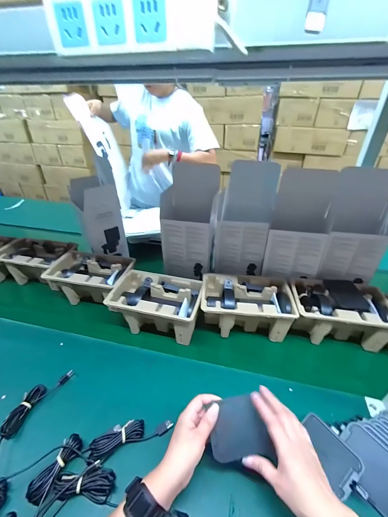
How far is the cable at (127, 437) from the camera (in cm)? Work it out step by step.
Endpoints: (87, 457), (173, 422)
Real size: about 16.5 cm
Size in pixels = sqrt((173 - 87)^2 + (457 - 422)^2) = 93 px
Focal length: about 230 px
Distance = focal length * real size / size in pixels = 230 * 16.5 / 93 = 40.8 cm
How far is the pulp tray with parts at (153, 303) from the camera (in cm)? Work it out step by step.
Endpoints: (103, 300), (196, 320)
Real size: about 25.2 cm
Size in pixels = sqrt((196 - 103)^2 + (320 - 300)^2) = 95 px
Distance = focal length * real size / size in pixels = 230 * 25.2 / 95 = 61.0 cm
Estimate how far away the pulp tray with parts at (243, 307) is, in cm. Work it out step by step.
Endpoints: (200, 306), (298, 314)
Real size: about 26.0 cm
Size in pixels = sqrt((298 - 200)^2 + (314 - 306)^2) = 98 px
Distance = focal length * real size / size in pixels = 230 * 26.0 / 98 = 61.0 cm
